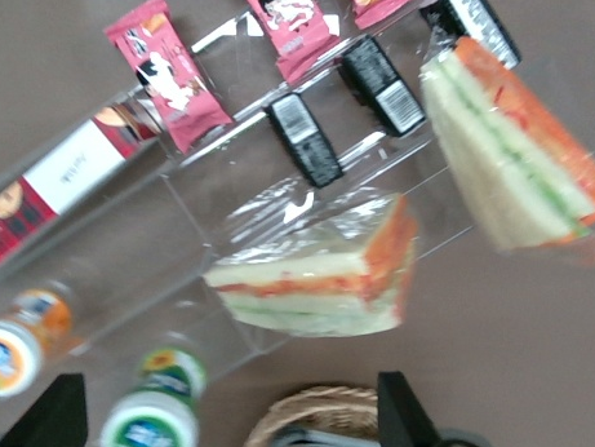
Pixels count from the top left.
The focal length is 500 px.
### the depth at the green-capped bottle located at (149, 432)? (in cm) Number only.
30.0

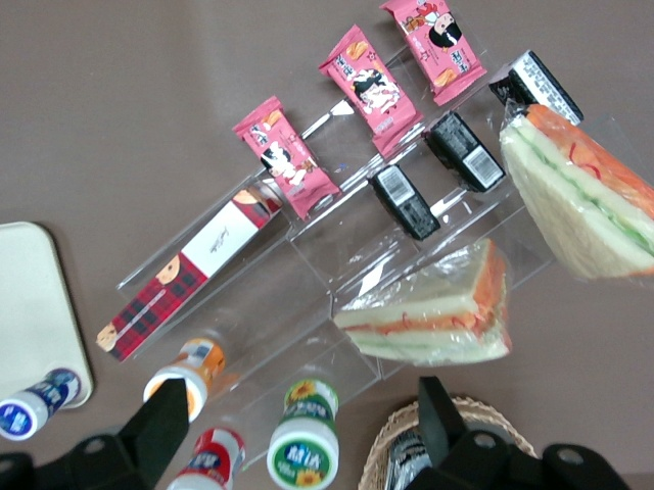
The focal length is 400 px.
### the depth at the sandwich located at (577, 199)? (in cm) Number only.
26.5

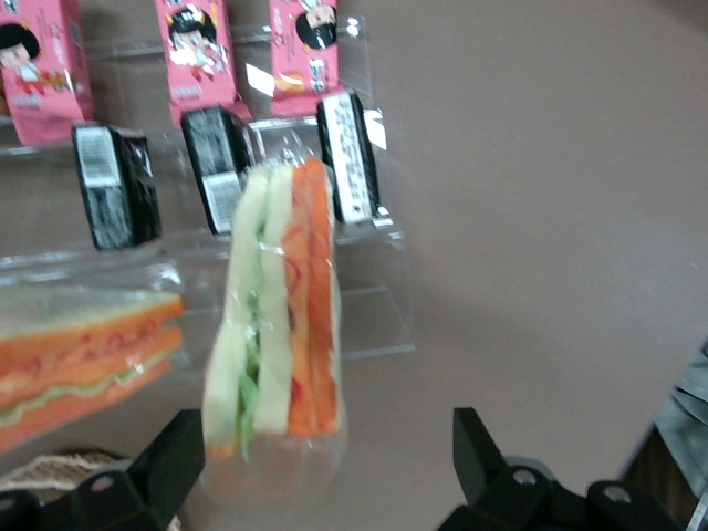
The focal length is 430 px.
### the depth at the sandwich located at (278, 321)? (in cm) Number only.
18.2

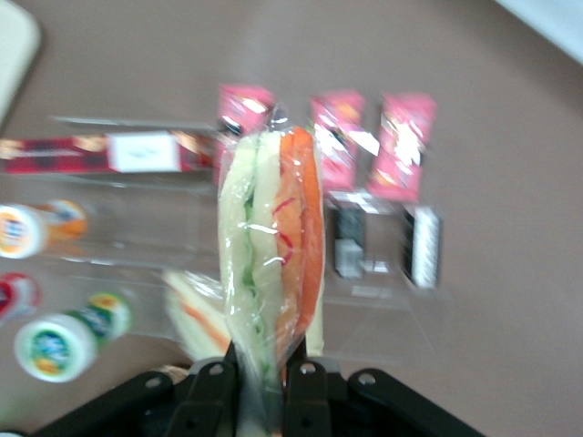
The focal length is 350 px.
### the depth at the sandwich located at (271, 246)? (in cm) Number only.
12.4

